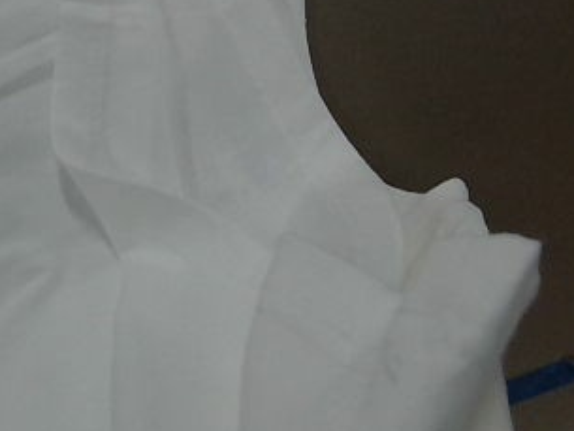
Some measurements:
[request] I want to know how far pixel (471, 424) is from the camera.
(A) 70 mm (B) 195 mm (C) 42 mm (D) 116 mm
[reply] B
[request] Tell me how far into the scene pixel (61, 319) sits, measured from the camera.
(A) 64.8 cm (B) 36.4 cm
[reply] B
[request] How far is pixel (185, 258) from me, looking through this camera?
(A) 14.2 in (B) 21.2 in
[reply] A
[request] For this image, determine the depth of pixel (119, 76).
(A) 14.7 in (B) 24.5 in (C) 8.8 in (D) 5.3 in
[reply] A
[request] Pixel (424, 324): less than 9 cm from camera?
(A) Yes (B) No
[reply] B
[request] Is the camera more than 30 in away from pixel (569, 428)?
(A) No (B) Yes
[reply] A
